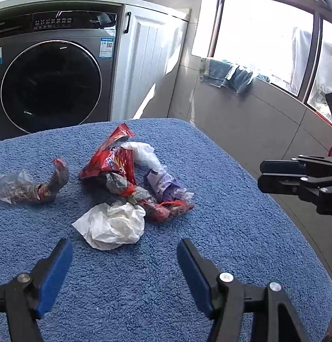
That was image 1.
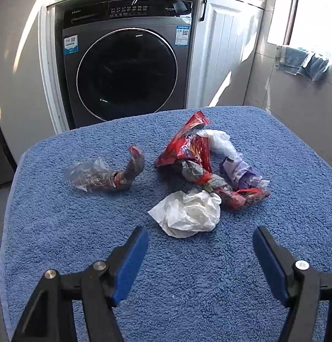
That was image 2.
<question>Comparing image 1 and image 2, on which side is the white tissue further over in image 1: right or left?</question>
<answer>left</answer>
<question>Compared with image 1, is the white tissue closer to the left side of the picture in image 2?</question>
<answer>no</answer>
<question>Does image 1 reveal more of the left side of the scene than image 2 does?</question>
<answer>no</answer>
